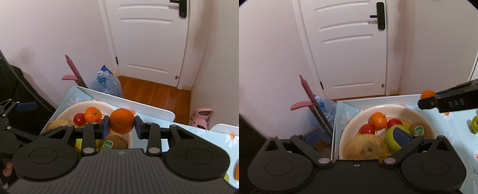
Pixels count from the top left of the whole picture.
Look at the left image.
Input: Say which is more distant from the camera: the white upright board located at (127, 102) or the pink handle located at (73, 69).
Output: I'd go with the pink handle.
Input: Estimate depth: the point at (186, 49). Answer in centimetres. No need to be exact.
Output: About 84 cm.
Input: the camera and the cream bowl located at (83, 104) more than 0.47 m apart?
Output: no
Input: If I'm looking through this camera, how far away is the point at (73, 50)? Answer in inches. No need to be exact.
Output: I'd estimate 31 in.
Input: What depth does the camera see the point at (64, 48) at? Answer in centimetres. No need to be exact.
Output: About 70 cm from the camera.
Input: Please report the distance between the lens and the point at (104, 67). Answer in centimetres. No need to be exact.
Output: Approximately 123 cm.
